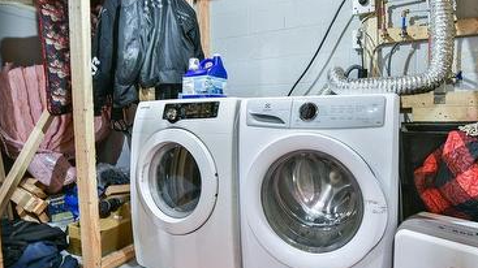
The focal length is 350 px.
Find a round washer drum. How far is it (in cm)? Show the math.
Location: (314, 203)
Endpoints: (257, 156), (370, 250)
Size in pixels = sqrt((370 - 257)^2 + (250 - 156)^2) = 147 px
Physical size ≈ 57.5 cm
Depth = focal length * physical size / size in pixels = 350 * 57.5 / 147 = 136.9 cm
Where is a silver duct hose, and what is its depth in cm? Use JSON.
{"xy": [436, 29], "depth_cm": 169.2}
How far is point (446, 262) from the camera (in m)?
1.08
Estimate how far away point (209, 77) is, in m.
1.80
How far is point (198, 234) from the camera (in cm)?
149.7
